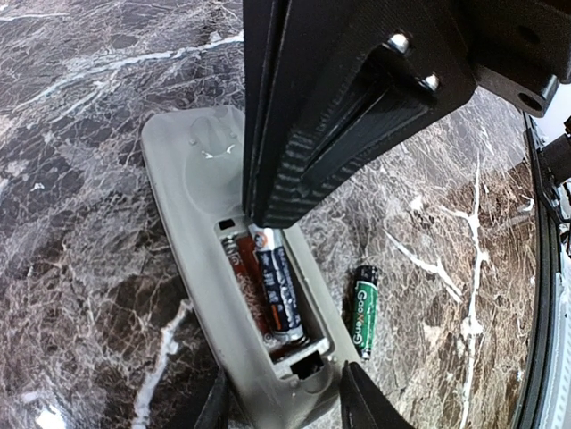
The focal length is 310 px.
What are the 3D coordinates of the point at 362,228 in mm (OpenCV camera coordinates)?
(44, 6, 154)

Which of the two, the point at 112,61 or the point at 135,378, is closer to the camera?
the point at 135,378

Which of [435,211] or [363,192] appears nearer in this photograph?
[363,192]

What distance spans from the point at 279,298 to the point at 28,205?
105mm

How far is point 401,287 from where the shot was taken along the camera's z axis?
14.9cm

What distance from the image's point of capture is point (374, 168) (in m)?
0.176

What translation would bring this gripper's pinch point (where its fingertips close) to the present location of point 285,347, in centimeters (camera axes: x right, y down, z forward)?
(0.0, -1.0, 0.3)

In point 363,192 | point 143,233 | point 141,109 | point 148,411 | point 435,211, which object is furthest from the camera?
point 435,211

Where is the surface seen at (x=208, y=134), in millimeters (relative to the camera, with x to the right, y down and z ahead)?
(-27, -32, 116)

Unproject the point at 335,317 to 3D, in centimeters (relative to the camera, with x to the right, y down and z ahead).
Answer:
(2.1, 3.7, 10.6)

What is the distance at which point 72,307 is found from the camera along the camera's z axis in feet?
0.293

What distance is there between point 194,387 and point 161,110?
12.3 cm

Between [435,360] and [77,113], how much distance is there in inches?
8.71

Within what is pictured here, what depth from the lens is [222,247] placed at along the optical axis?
101 millimetres

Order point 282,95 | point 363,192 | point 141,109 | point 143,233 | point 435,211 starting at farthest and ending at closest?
point 435,211 → point 363,192 → point 141,109 → point 143,233 → point 282,95

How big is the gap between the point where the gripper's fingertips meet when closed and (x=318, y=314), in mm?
25

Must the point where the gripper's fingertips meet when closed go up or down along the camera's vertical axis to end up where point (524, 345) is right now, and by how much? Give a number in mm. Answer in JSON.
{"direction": "down", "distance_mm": 51}

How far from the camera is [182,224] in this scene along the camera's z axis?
0.330ft

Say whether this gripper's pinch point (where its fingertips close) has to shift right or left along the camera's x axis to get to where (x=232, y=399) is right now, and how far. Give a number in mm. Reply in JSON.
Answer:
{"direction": "left", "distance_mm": 19}

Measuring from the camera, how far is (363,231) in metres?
0.153

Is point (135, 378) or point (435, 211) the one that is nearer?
point (135, 378)

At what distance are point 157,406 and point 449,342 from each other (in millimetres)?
153

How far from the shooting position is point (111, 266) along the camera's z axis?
0.101 m

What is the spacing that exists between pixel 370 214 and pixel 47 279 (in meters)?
0.154

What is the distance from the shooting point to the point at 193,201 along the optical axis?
10.4cm

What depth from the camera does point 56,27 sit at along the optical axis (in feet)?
0.430

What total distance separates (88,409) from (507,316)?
0.852ft
